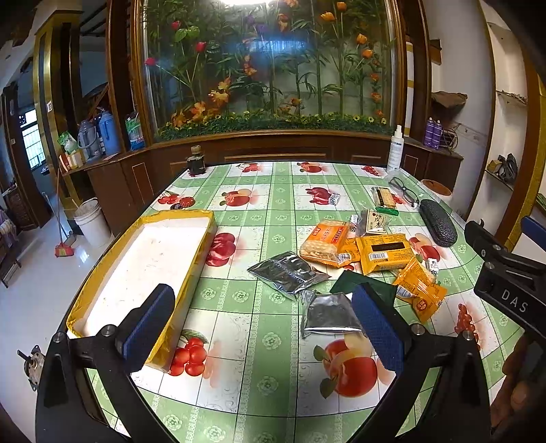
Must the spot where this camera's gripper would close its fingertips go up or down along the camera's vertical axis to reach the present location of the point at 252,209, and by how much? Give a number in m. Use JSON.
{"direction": "up", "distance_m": 0.066}

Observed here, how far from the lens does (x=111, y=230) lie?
64.56 inches

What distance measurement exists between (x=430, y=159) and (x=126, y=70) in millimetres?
2367

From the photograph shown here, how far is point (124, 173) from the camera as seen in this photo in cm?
125.6

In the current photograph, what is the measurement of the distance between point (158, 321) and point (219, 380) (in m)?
0.16

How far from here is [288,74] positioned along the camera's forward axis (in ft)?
3.58

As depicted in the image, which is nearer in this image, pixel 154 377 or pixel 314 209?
pixel 154 377

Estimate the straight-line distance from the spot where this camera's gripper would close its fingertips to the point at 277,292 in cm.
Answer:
17.1

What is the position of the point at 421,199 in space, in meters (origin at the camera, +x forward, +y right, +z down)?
(0.434, 0.417, -0.063)

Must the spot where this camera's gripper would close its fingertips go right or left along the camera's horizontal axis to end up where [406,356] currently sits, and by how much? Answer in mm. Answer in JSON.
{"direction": "right", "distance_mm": 53}

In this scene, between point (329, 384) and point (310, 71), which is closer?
point (329, 384)

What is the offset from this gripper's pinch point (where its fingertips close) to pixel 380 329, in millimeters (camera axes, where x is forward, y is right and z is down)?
(-58, 52, 12)

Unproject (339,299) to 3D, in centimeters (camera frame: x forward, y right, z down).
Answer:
(24.3, 9.7, 9.7)

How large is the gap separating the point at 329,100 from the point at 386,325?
146.6 centimetres

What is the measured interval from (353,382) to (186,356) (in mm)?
199

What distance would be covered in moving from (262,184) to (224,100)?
934 millimetres

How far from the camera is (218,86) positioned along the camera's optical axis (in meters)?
1.12

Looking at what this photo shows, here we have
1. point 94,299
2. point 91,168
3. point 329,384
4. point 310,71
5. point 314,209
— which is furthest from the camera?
point 91,168

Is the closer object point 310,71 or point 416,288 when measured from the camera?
point 416,288

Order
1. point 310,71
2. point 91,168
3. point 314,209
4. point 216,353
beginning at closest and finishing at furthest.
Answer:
point 216,353
point 314,209
point 310,71
point 91,168

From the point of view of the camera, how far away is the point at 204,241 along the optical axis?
0.33 m

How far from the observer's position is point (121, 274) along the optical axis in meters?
0.32

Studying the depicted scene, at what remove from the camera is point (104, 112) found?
3.718 ft

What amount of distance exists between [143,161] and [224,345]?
1.50 m

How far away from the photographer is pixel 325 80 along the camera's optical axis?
110.7 centimetres

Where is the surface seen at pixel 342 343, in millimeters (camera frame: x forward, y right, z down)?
(213, 97, 147)

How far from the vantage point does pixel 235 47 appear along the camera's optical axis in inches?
37.76
